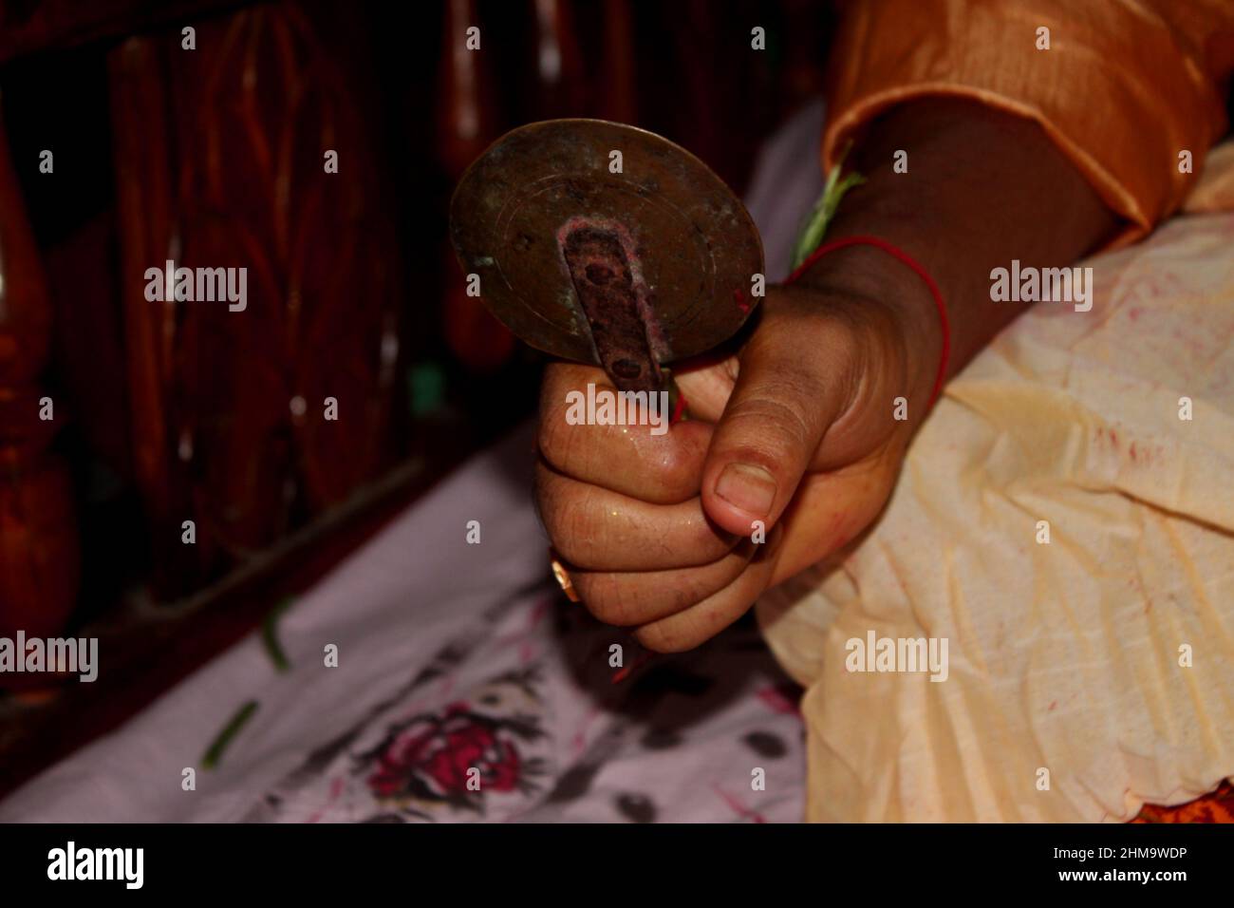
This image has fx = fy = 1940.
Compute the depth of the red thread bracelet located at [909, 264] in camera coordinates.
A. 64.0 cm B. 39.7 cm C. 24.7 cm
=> A. 64.0 cm
